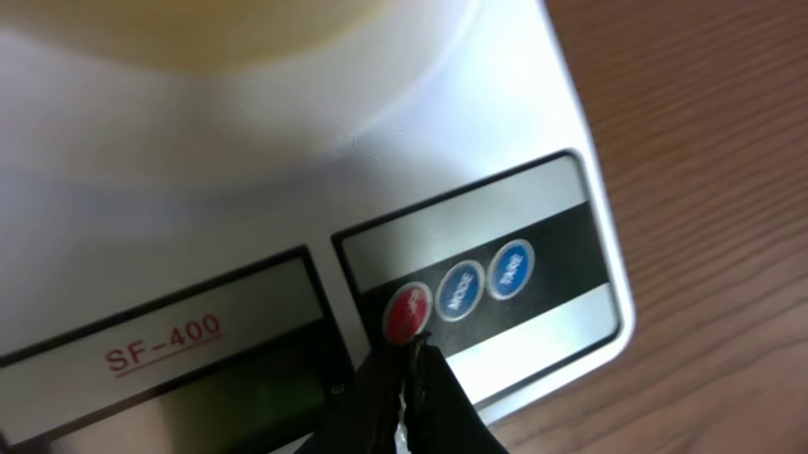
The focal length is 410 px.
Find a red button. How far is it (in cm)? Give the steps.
Location: (408, 310)
Opposite edges: (395, 344), (419, 283)
Size in the image = sqrt((419 - 395)**2 + (344 - 283)**2) = 66 px
Real size ~ 1.6 cm
Distance = focal length * real size / size in the image = 410 * 1.6 / 66 = 9.9 cm
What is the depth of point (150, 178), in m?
0.081
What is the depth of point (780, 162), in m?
0.151
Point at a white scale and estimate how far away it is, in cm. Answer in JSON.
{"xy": [463, 201], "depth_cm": 10.0}
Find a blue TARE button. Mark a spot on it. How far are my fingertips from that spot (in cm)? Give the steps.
Where the fingertips would meet: pixel (403, 372), depth ~ 9.5 cm
Blue TARE button: pixel (509, 269), depth ~ 10.4 cm
Forward = object depth - fingertip depth = 10.4 - 9.5 = 0.9 cm
Right of the fingertips ~ 2.7 cm
Down from the fingertips ~ -2.3 cm
Total distance = sqrt(forward**2 + right**2 + down**2) = sqrt(0.9**2 + 2.7**2 + (-2.3)**2) = 3.7 cm
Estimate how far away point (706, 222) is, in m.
0.142
